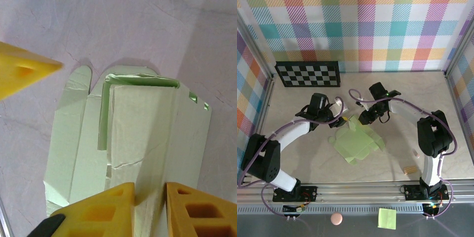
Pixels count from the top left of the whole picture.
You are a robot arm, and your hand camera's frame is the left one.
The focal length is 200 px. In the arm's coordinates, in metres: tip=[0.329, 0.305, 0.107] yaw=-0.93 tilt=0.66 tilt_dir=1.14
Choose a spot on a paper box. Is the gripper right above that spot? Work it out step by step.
Paper box: at (140, 129)
Going straight down, the gripper lands at: (150, 193)
Error right in the image ≈ -0.002 m
Error up in the image ≈ 0.030 m
Image right, in the arm's axes = (cos(yaw), sin(yaw)) = (cos(-0.93), sin(-0.93)) = (0.598, -0.802)
Image up, in the arm's axes = (-sin(yaw), cos(yaw)) = (0.802, 0.598)
Move = error right × image right + error up × image up = -0.002 × (0.598, -0.802) + 0.030 × (0.802, 0.598) = (0.023, 0.020) m
Goal = tip + move = (0.329, 0.305) + (0.023, 0.020) = (0.352, 0.325) m
Distance to move = √(0.023² + 0.020²) = 0.030 m
Lined up (within 0.02 m)? 0.030 ≥ 0.02, so no
